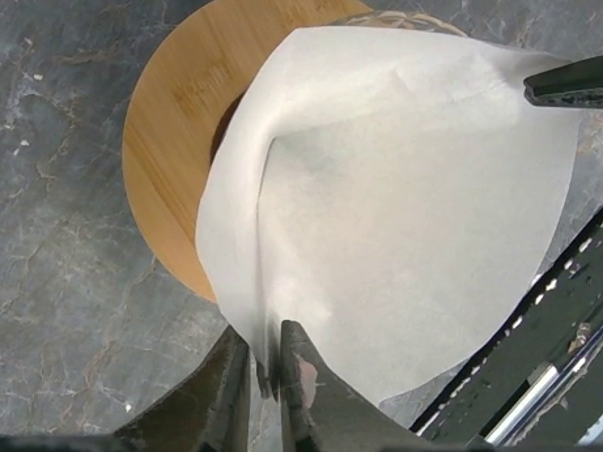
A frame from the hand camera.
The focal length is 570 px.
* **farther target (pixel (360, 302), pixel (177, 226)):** Pixel (177, 226).
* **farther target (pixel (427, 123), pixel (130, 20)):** Pixel (130, 20).
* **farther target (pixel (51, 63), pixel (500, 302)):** Pixel (51, 63).
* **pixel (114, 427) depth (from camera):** 12.1 inches.
